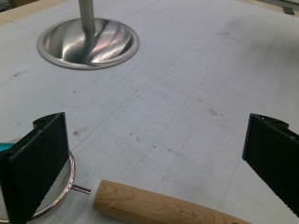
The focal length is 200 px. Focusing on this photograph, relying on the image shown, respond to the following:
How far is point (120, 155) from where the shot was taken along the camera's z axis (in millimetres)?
179

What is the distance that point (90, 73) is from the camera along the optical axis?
0.820 feet

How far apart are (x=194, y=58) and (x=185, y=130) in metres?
0.14

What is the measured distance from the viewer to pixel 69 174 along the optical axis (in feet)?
0.53

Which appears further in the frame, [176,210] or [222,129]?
[222,129]

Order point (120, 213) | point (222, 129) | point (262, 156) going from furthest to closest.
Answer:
point (222, 129)
point (120, 213)
point (262, 156)

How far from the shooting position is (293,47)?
1.173ft

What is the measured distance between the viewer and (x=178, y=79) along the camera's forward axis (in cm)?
26.2

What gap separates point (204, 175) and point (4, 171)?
15.4 cm

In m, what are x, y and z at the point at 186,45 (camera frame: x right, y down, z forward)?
(0.058, -0.105, 0.324)

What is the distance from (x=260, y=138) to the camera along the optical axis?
8.8 centimetres

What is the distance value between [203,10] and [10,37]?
0.36 metres

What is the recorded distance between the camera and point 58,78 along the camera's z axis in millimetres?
237

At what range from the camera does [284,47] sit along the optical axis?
0.35 metres

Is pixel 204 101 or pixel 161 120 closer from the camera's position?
pixel 161 120

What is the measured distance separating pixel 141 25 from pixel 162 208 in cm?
30.9

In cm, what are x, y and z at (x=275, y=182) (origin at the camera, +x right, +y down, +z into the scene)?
(4.8, 2.7, 8.0)

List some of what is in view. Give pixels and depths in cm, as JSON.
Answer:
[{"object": "steel stand", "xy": [88, 42], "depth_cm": 28.8}, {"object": "strainer", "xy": [162, 208], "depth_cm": 13.5}]
